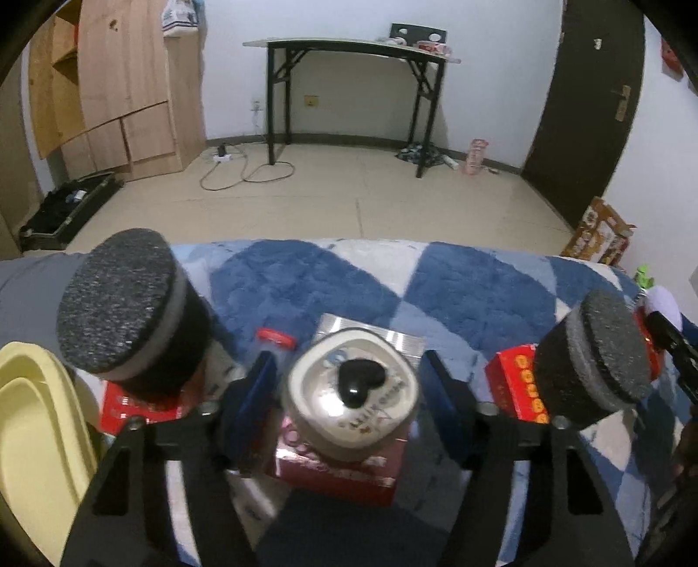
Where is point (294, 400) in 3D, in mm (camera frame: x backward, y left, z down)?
(-80, 17, 36)

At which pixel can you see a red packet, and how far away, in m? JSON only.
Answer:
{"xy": [131, 408], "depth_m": 0.093}

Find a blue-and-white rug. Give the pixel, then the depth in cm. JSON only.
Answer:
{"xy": [349, 279], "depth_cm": 17.5}

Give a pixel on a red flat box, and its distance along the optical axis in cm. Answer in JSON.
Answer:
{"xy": [340, 473], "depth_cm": 9.1}

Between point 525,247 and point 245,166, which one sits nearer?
point 525,247

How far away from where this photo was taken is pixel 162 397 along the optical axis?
9.6cm

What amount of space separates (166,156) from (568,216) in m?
2.671

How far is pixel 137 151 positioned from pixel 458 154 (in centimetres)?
223.1

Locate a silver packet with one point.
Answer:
[402, 343]

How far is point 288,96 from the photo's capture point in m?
1.395

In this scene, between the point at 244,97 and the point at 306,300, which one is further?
the point at 244,97

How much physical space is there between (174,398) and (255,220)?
3.314 feet

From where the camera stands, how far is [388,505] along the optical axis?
8.4 centimetres

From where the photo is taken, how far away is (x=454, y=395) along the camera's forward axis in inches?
3.24

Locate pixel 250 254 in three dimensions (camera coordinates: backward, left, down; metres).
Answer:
(-0.184, 0.069, -0.023)

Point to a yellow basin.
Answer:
(39,441)

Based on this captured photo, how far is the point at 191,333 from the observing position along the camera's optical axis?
103 millimetres

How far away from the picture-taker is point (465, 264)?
197 mm

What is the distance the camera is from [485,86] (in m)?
1.332

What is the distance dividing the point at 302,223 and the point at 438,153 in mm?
1229

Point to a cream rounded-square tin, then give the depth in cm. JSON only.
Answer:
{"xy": [351, 401], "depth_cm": 7.8}

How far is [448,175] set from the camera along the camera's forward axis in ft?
5.046

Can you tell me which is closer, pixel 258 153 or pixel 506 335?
pixel 506 335
